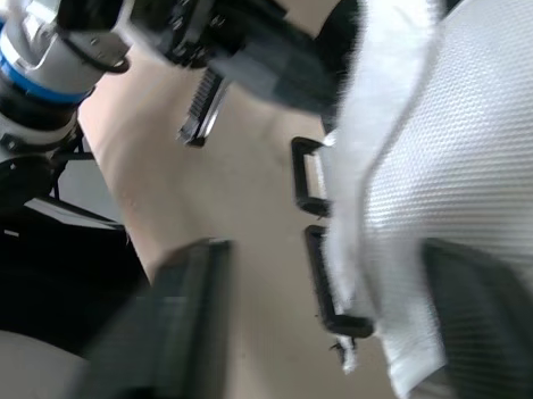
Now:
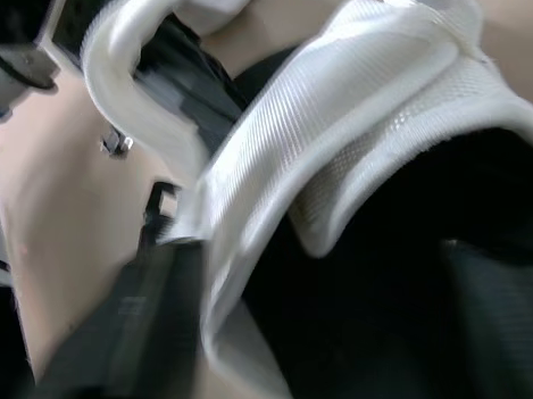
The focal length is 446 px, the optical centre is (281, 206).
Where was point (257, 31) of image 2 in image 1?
out of view
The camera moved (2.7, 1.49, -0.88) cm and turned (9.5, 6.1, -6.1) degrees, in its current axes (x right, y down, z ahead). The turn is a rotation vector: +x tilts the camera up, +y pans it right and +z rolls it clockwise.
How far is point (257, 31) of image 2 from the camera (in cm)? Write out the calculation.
Match in image 1: out of view, so can't triangulate
Depth by eye ≈ 26.1 cm
